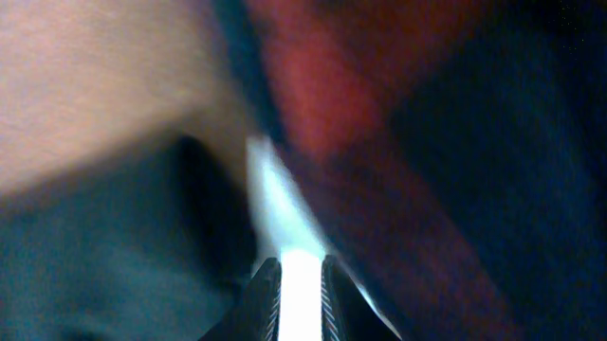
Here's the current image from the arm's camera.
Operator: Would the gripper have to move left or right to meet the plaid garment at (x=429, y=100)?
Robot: right
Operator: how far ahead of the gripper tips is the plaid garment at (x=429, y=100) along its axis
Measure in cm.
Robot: 2.2 cm
